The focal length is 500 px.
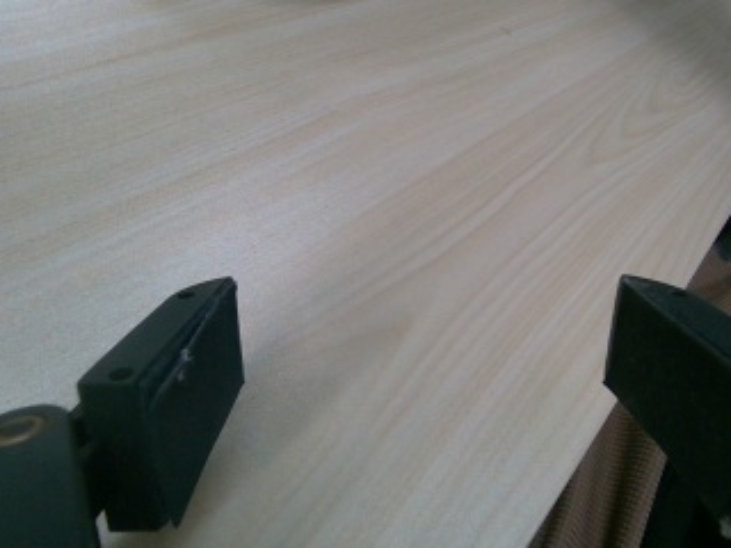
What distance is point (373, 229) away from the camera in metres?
0.169

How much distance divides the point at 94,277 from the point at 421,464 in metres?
0.102

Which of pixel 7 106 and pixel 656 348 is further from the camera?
pixel 7 106

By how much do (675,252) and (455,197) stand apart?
0.122 meters

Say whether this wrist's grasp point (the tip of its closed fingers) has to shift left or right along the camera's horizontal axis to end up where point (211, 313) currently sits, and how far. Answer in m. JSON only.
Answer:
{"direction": "left", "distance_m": 0.038}

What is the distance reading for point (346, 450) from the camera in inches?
5.29

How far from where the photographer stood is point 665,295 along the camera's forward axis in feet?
0.282

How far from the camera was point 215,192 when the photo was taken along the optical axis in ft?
0.497

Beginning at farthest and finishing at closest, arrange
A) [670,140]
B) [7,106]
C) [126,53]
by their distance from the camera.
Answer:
[670,140] → [126,53] → [7,106]

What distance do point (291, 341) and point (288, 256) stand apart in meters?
0.027

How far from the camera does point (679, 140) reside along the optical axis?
0.922 feet

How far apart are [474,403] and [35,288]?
0.125 m

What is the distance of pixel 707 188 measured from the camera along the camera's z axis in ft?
0.890

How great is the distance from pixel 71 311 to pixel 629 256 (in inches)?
8.36

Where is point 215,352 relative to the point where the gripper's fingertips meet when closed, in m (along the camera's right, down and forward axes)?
(-0.038, 0.006, -0.027)

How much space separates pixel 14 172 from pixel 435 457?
13.8 cm

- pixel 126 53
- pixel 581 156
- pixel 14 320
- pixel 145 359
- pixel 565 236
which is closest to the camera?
pixel 145 359

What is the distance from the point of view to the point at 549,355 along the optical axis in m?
0.176

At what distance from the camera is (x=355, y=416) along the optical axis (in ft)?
0.458

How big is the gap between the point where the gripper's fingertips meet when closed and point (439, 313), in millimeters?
53

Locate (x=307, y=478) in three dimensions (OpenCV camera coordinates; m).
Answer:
(-0.015, 0.053, 0.128)

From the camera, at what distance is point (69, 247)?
129 mm

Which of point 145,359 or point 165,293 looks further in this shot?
point 165,293

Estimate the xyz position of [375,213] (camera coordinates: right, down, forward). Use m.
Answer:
(0.004, -0.021, 0.172)

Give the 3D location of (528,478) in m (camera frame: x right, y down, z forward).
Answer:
(0.051, 0.064, 0.153)

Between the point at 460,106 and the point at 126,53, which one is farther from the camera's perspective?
the point at 460,106

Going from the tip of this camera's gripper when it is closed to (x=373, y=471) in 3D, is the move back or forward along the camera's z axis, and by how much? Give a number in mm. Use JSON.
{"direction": "forward", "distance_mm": 22}
